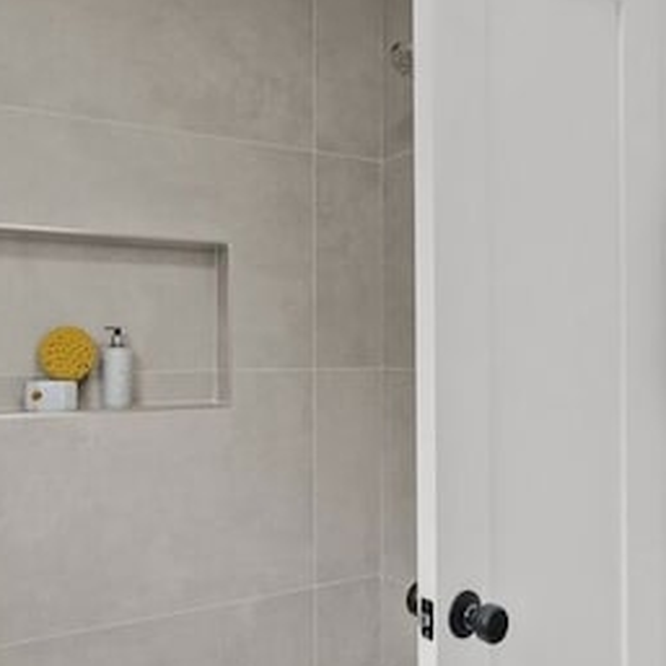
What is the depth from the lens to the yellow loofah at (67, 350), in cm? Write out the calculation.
Edge pixels: (35, 354), (99, 353)
Real size across the view ≈ 15.3 cm
Size in the image = √((99 − 35)² + (354 − 353)²) = 64 px
Focal length ≈ 770 px
Distance = focal length × real size ÷ size in the image = 770 × 15.3 ÷ 64 = 184.1 cm
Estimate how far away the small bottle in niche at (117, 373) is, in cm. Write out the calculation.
Edge pixels: (118, 326), (117, 409)
Real size across the view ≈ 20.3 cm
Size in the image = √((118 − 117)² + (409 − 326)²) = 83 px
Distance = focal length × real size ÷ size in the image = 770 × 20.3 ÷ 83 = 188.3 cm
